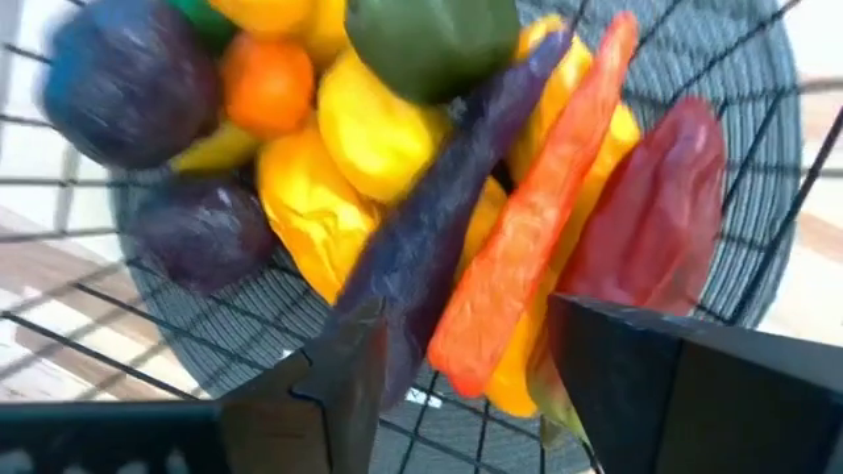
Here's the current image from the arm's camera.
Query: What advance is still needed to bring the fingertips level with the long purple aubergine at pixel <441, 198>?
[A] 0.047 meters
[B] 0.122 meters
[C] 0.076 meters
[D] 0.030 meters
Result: A
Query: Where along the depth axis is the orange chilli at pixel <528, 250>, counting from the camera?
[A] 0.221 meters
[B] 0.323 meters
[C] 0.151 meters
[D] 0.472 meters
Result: C
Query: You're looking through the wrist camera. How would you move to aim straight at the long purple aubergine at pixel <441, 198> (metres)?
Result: left: 0.006 meters; up: 0.017 meters
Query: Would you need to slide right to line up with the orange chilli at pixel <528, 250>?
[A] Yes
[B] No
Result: A
